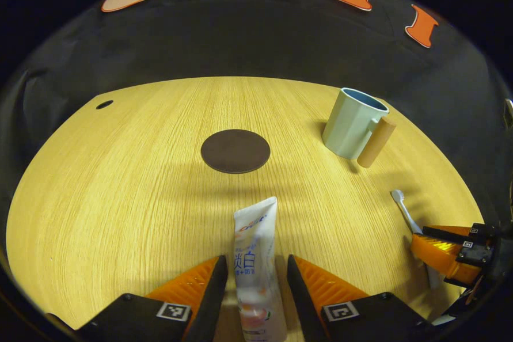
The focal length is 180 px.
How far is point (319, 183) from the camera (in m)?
0.20
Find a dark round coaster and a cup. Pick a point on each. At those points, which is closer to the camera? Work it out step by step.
Dark round coaster: pixel (235, 151), depth ≈ 22.0 cm
Cup: pixel (350, 123), depth ≈ 19.7 cm
Depths: 19.7 < 22.0
Closer: cup
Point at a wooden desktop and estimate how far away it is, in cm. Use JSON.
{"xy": [117, 190], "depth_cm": 16.5}
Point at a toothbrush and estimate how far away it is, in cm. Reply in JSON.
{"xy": [399, 198], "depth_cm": 19.2}
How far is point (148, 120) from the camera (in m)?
0.27
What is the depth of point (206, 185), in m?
0.18
